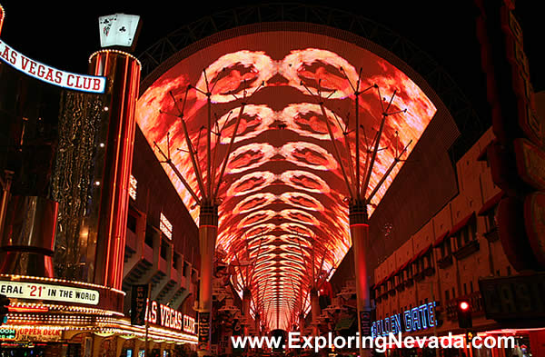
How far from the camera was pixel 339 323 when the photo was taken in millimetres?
57531

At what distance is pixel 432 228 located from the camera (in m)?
28.3

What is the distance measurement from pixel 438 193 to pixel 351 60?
28.7ft

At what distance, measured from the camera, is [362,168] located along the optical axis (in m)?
40.3

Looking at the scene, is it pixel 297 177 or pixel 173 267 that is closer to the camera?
pixel 173 267

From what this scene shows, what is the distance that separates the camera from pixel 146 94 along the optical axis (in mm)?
27203

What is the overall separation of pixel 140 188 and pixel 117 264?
10856 millimetres

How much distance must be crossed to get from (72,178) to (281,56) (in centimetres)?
1607

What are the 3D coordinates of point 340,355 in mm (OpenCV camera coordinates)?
(5637, 14755, 42750)

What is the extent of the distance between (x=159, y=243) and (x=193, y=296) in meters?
16.8

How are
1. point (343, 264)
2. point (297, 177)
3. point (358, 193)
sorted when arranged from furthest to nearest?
point (343, 264) → point (297, 177) → point (358, 193)

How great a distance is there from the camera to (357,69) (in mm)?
29203

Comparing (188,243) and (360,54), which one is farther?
(188,243)

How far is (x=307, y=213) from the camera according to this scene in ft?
206

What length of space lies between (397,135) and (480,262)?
12.6 m

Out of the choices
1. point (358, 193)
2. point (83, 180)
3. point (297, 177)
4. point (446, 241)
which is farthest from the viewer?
point (297, 177)

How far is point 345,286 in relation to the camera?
55406 mm

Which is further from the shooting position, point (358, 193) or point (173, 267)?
point (173, 267)

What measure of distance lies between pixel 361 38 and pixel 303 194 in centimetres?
3164

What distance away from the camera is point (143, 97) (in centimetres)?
2716

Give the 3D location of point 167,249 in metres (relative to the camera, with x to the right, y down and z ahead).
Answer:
(-7.22, 4.88, 35.31)

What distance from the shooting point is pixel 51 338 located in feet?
63.4

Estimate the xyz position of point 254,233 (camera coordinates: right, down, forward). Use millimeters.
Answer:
(-2476, 7747, 71750)
